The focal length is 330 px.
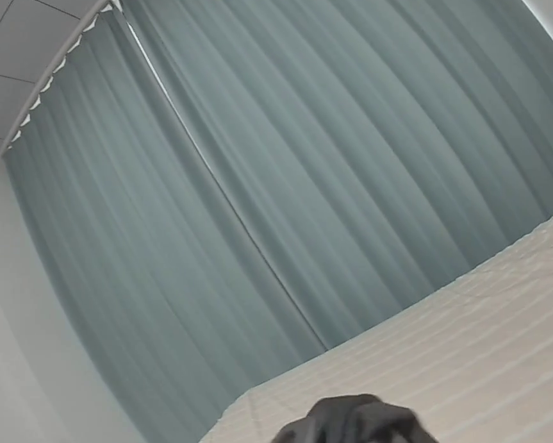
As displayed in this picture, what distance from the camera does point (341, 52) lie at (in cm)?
144.9

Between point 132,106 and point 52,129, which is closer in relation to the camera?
point 132,106

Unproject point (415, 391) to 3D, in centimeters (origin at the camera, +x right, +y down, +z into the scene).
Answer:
(26.4, 33.0, 55.9)

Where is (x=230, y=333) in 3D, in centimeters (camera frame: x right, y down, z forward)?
(-25.9, 60.1, 174.8)

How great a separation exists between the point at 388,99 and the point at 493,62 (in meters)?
0.510

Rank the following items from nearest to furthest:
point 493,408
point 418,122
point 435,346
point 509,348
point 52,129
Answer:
point 493,408 → point 509,348 → point 435,346 → point 418,122 → point 52,129

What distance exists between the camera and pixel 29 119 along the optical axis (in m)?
2.332

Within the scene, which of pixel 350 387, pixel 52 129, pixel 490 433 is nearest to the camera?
pixel 490 433

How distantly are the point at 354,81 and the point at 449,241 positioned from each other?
0.838m

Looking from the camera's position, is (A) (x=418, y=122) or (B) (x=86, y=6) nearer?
(A) (x=418, y=122)

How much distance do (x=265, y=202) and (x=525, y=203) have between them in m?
1.200

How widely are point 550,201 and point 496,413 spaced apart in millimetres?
1243

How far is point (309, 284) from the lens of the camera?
5.150 ft

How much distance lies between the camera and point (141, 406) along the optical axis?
6.771 ft

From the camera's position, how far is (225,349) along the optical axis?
1.768 m

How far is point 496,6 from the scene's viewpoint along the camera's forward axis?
1176mm

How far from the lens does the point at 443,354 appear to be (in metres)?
0.621

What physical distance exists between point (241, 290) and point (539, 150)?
5.221 feet

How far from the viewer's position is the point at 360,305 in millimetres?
1486

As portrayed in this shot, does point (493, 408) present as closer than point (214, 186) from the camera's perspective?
Yes

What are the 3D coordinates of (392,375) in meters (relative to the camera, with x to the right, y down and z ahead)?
(0.261, 0.354, 0.685)

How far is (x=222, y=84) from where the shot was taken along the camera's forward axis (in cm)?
167.5

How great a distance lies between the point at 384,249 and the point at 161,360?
1514 millimetres
